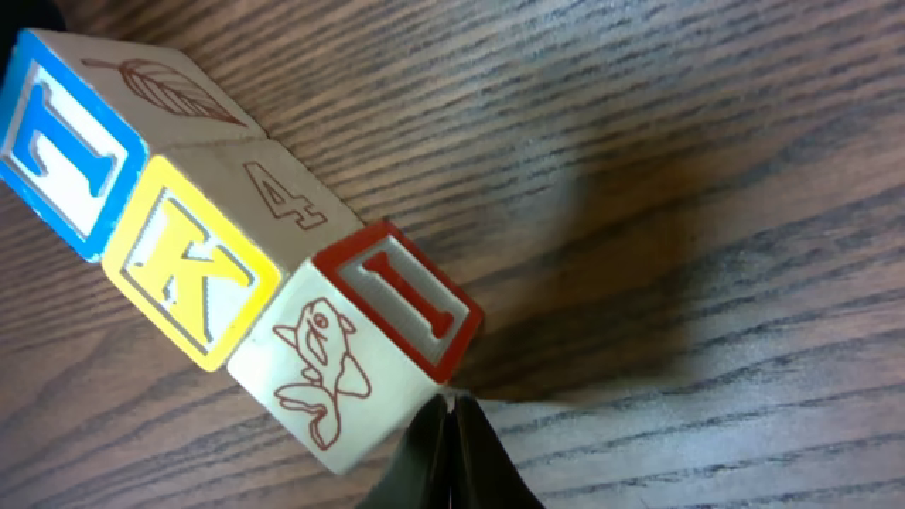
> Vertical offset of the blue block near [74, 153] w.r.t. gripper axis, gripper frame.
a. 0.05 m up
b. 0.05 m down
a
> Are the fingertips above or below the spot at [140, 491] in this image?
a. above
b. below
a
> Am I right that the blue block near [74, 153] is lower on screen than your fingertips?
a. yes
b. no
b
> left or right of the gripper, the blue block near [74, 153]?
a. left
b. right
a
